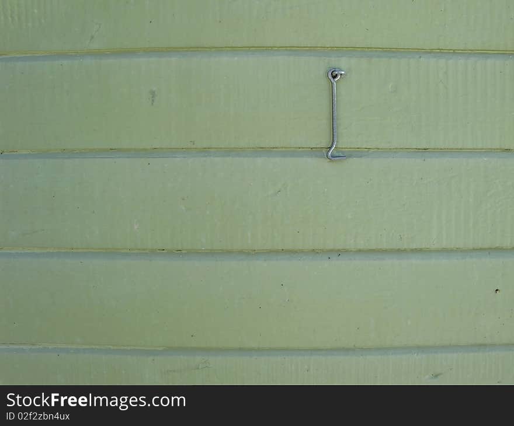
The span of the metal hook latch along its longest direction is 4 inches.
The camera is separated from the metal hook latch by 32 inches.
